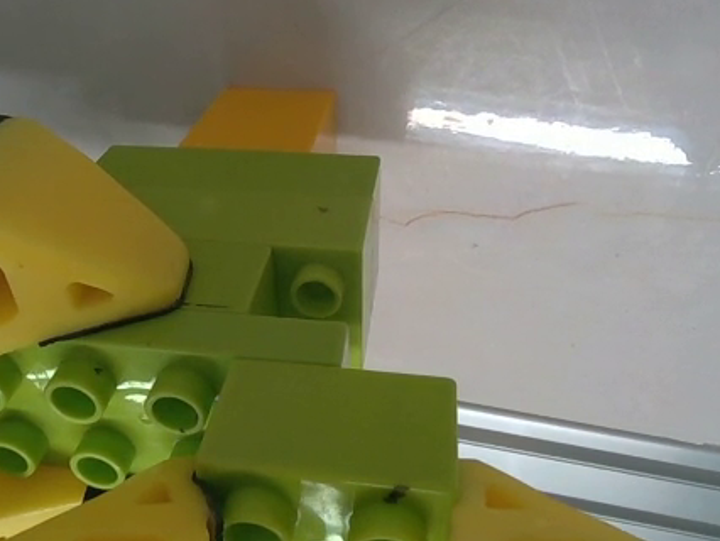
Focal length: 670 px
Along the camera's viewing axis, the brick at (323, 447) is 81 mm out.
The segment joining the brick at (323, 447) and the spot at pixel (185, 313) has a length of 33 mm.
From the camera's viewpoint, the farther of the spot at pixel (394, 232) and the spot at pixel (68, 202) is the spot at pixel (394, 232).
The image puts the spot at pixel (144, 43) at a depth of 177 mm.
The camera's distance to the spot at pixel (507, 381) comes out to 234 mm.
The camera sees the spot at pixel (185, 313) at a depth of 101 mm.
The distance from the spot at pixel (394, 232) to the spot at pixel (550, 174) is 48 mm.
